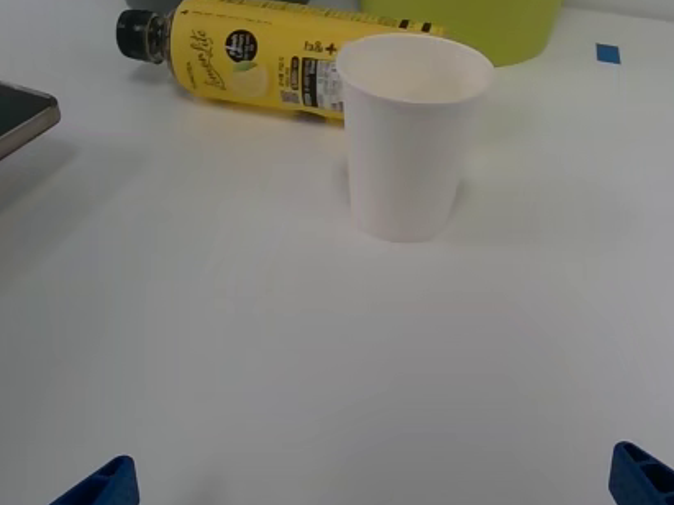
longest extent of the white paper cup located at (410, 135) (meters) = 0.102
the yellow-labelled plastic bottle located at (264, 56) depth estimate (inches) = 14.7
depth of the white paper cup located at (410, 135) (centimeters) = 27.6
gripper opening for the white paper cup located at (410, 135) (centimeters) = 5.8
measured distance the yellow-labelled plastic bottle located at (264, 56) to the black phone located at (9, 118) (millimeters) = 140
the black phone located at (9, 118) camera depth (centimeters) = 31.1
